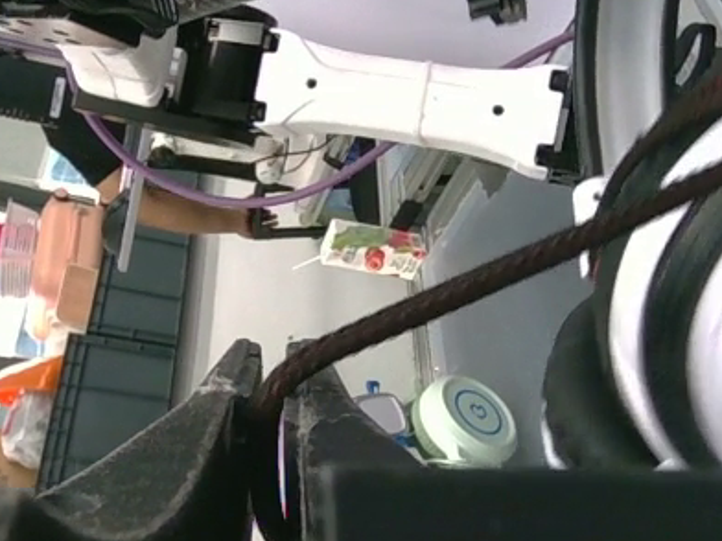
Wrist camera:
Checking: how far is the spot at column 197, row 444 from my camera right now? No need to be exact.
0.1 m

Please tell me the depth of the spot at column 94, row 265 as seen from the camera.
[A] 2.5 m
[B] 1.8 m
[C] 1.3 m
A

Which is nearer to the camera, would you say: the spot at column 67, row 216 or the spot at column 192, row 89?
[A] the spot at column 192, row 89
[B] the spot at column 67, row 216
A

the depth at the spot at column 76, row 234?
[A] 1.7 m
[B] 2.6 m
[C] 1.2 m
[D] 0.8 m
B

Judge whether the spot at column 37, row 276 lies more than 1 m away from the camera.
[A] No
[B] Yes
B

How far does the spot at column 67, row 216 sit from the spot at column 542, row 313?
[A] 1.4 m
[B] 2.2 m
[C] 3.5 m
[D] 0.9 m
B

What distance is the spot at column 542, row 313 from the camera at?
[A] 1.4 m
[B] 0.8 m
B

Kindly provide the distance between the spot at column 197, row 444 and the spot at column 94, row 265.
[A] 0.7 m
[B] 1.6 m
[C] 1.0 m
[D] 2.6 m
D

